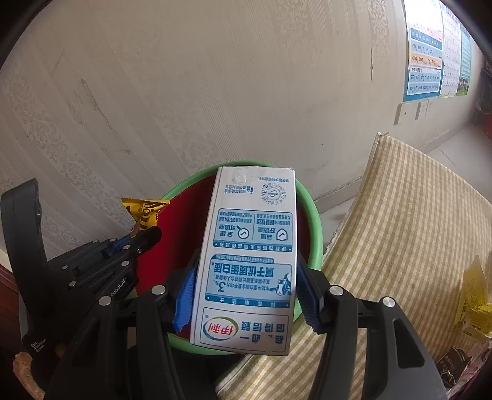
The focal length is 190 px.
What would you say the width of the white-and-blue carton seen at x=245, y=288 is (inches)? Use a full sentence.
The white-and-blue carton seen at x=245, y=288 measures 2.0 in across.

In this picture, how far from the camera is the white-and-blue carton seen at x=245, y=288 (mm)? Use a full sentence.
The distance between the lens and the white-and-blue carton seen at x=245, y=288 is 87 mm.

